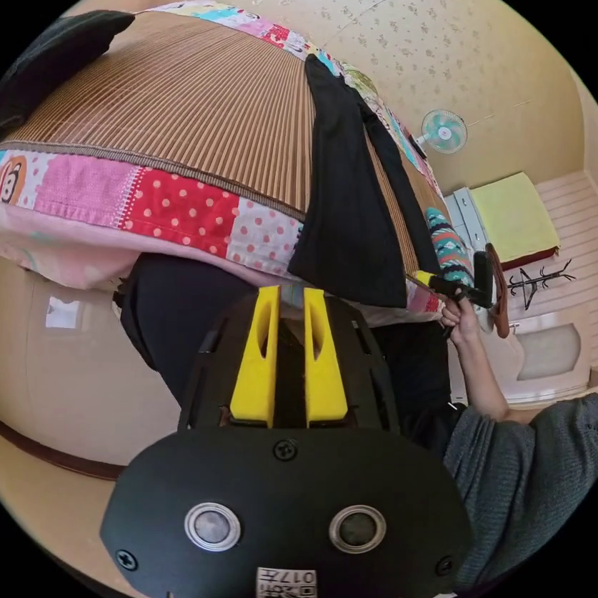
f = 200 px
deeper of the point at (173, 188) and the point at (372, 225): The point at (372, 225)
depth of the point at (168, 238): 18.9 centimeters
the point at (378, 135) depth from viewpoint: 62.8 centimeters
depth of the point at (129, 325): 19.9 centimeters
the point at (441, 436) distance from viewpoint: 29.4 centimeters
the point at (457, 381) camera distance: 203.9 centimeters
